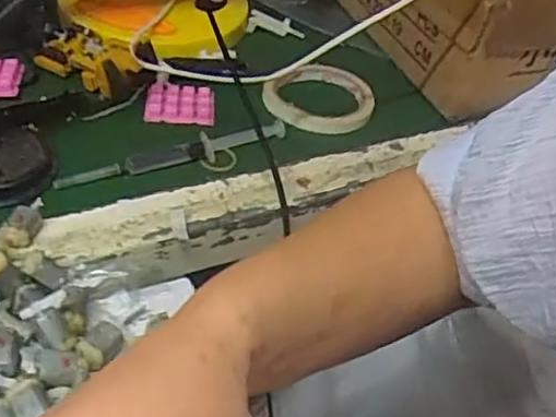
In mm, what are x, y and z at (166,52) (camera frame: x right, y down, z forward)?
(-105, -146, 633)

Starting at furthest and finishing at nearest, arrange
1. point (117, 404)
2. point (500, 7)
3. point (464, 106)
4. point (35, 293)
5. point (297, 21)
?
1. point (297, 21)
2. point (464, 106)
3. point (500, 7)
4. point (35, 293)
5. point (117, 404)

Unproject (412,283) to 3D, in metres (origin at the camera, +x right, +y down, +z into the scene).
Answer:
(0.070, 0.039, 0.363)

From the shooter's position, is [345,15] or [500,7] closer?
[500,7]

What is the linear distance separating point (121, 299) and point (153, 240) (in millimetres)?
52

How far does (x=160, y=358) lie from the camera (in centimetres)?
23.6

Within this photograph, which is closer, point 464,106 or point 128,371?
point 128,371

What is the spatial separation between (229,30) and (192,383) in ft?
1.725

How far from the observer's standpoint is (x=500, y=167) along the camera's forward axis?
0.330m

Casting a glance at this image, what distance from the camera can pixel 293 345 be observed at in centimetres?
30.0

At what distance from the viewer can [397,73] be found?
678 millimetres

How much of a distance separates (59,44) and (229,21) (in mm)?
177

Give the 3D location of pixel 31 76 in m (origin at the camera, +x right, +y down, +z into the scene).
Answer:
(-0.216, -0.115, 0.582)

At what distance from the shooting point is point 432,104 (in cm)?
64.7

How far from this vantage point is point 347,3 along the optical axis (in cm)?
76.3

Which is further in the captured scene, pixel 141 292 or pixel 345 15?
pixel 345 15

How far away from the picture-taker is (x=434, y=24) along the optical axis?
621 mm

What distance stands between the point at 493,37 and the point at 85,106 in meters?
0.346

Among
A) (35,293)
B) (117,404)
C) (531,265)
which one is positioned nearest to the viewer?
(117,404)

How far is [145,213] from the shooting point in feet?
1.582

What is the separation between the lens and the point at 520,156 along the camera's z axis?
325 mm

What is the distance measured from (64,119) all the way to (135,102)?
68 millimetres

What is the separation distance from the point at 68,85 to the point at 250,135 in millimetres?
179
